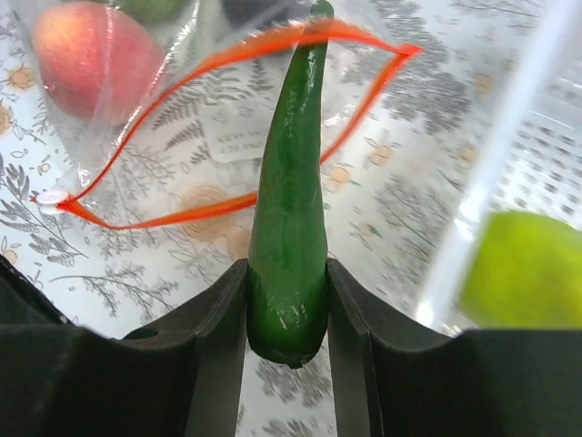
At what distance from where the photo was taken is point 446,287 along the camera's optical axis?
5.42 inches

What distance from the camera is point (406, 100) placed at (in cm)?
26.2

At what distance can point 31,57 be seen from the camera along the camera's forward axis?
26.7cm

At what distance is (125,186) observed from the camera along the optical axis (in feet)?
0.83

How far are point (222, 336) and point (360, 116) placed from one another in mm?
213

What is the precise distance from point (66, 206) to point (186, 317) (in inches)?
8.42

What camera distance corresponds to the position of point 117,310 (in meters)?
0.24

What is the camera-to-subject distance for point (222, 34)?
0.887 ft

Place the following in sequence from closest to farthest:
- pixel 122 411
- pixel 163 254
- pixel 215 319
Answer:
1. pixel 122 411
2. pixel 215 319
3. pixel 163 254

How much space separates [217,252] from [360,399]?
18.4cm

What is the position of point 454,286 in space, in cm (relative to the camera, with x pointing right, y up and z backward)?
(6.3, -2.5, -13.8)

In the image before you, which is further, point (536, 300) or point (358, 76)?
point (358, 76)

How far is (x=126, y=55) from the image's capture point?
21.6 centimetres

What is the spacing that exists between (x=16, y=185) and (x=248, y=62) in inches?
7.45

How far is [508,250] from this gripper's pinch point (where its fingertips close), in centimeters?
11.6

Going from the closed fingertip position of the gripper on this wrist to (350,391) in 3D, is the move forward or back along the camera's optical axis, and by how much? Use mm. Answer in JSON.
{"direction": "back", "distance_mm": 64}

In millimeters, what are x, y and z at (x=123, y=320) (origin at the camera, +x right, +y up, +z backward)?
(-113, -65, -238)

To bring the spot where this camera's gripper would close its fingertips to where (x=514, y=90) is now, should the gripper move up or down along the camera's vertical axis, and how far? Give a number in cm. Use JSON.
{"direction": "up", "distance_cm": 7.5}

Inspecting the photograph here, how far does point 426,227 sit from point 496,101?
11.0cm

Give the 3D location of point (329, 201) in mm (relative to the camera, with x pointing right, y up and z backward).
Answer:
(27, 15, -250)

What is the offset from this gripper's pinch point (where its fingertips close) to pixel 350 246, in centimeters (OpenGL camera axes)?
(4.2, 0.3, -9.6)

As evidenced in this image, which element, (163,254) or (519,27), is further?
(519,27)

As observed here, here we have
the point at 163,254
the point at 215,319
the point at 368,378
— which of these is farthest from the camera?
the point at 163,254

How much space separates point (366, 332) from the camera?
0.07 meters

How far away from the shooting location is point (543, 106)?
25.1cm

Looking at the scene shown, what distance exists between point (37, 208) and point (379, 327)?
0.26 m

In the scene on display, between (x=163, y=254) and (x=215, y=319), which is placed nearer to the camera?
(x=215, y=319)
